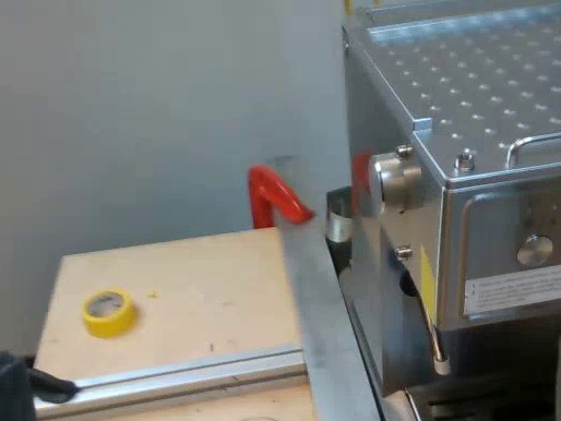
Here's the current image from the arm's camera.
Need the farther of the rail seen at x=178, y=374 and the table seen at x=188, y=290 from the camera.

The table

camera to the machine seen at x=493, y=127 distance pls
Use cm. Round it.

Around 35 cm

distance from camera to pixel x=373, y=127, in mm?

Around 452 mm

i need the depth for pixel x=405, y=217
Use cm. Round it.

Around 40 cm

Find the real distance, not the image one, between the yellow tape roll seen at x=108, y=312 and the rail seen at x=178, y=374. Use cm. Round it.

Around 14 cm

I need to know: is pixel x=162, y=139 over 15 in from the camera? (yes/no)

Yes

